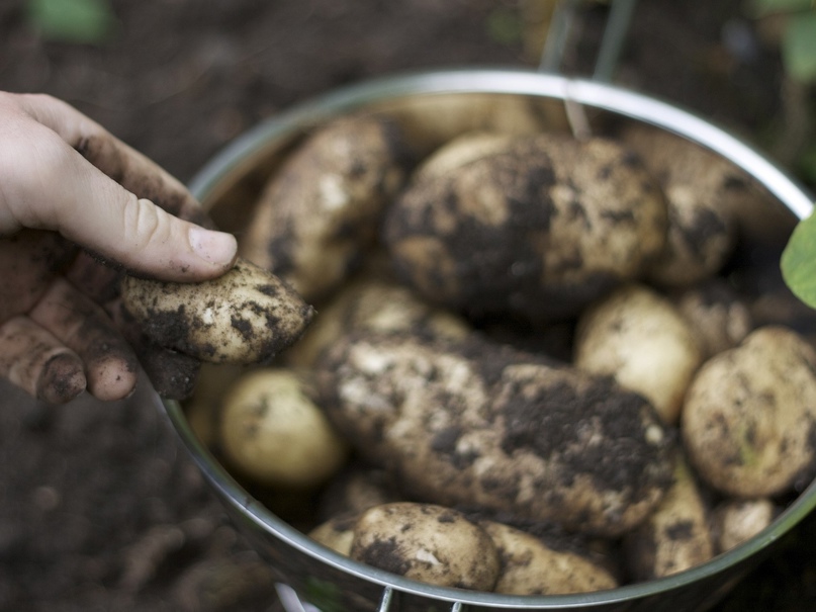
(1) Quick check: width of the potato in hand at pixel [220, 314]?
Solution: 1.4 in
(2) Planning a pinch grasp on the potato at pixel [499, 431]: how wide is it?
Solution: 2.3 in
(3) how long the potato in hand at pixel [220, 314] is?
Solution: 2.4 in
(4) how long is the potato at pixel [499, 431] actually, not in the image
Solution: 5.3 in
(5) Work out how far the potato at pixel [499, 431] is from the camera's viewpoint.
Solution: 17.0 in
